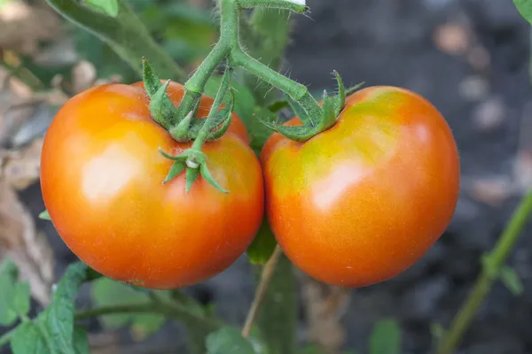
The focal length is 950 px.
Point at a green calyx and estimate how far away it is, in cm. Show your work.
Position in the image: (312, 119)
Opposite edges: (281, 134), (345, 96)
Size in pixels = sqrt((345 - 281)**2 + (134 - 96)**2) = 74 px
Actual size ~ 2.6 cm
Depth = focal length * actual size / size in pixels = 950 * 2.6 / 74 = 33.4 cm
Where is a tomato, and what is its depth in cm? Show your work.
Position in the image: (135, 194)
Opposite edges: (44, 139), (245, 249)
Size in pixels = sqrt((245 - 44)**2 + (249 - 139)**2) = 229 px
Actual size ~ 7.5 cm
Depth = focal length * actual size / size in pixels = 950 * 7.5 / 229 = 31.1 cm
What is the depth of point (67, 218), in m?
0.31
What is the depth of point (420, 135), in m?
0.32
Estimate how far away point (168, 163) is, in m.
0.31
